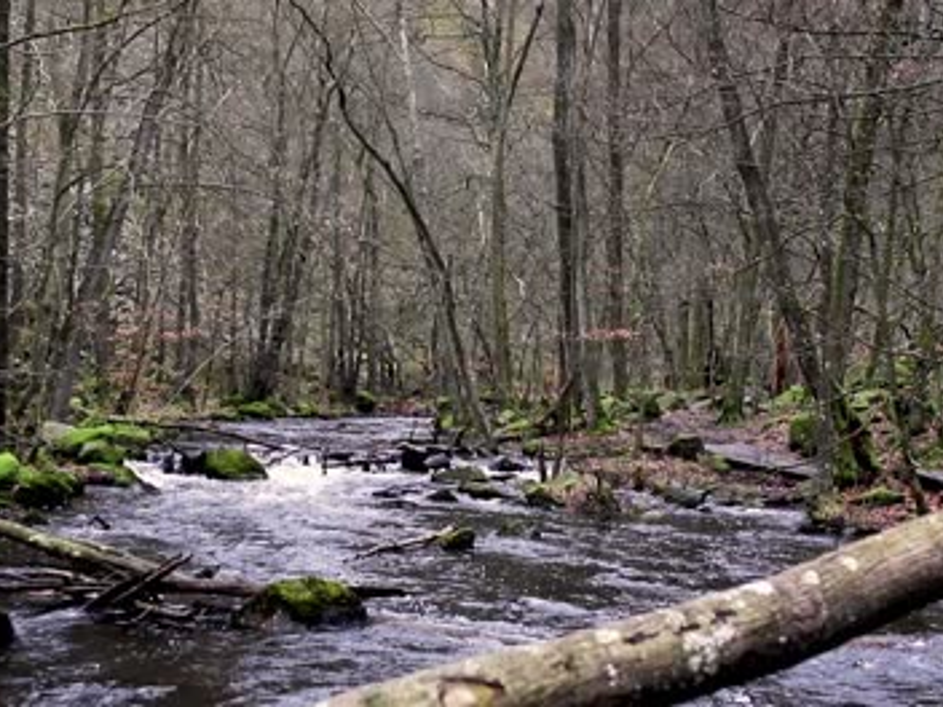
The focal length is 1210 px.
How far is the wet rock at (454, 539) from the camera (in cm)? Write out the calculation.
Opposite edges: (436, 539), (476, 539)
Actual size: about 38.3 cm
Size in pixels = 476 - 436 = 40 px
Distance = focal length * actual size / size in pixels = 1210 * 38.3 / 40 = 1158.6 cm
